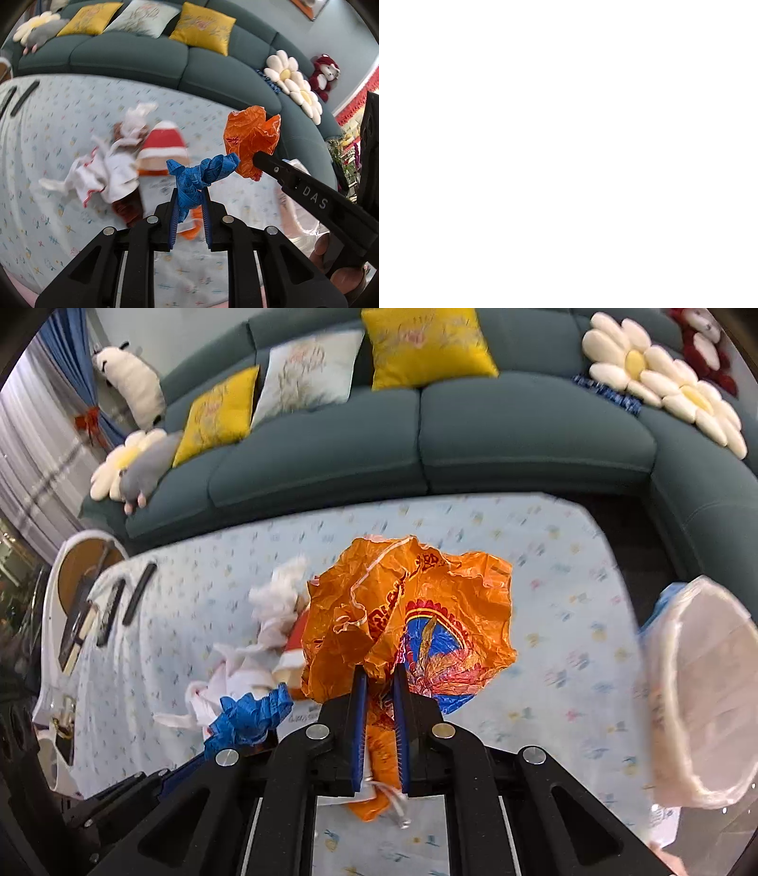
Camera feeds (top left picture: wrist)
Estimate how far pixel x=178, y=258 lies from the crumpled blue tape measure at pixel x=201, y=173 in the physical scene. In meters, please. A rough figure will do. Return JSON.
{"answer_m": 0.17}
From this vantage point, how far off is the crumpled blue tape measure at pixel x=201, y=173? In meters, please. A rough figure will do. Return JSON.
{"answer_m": 0.13}
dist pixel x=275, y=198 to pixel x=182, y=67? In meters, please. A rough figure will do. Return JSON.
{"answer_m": 0.71}
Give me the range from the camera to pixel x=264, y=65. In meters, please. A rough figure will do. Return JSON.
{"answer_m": 1.04}
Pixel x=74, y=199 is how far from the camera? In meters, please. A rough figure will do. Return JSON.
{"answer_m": 0.18}
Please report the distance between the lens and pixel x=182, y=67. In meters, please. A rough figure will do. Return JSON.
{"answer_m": 0.67}
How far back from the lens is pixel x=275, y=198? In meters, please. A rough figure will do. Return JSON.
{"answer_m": 0.33}
